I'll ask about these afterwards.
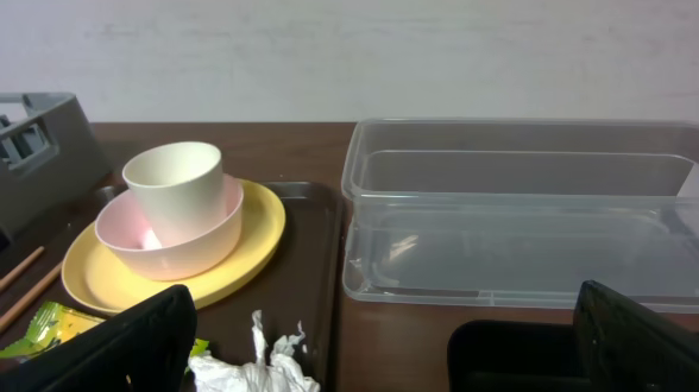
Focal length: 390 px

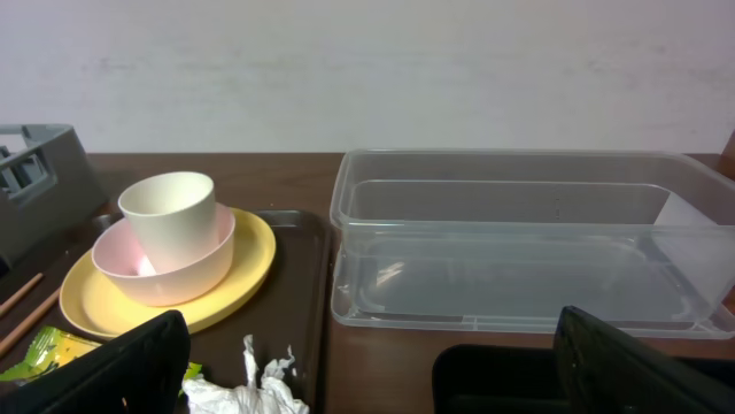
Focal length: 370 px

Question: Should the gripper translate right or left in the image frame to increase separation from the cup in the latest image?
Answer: right

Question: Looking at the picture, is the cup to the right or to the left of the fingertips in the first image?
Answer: left

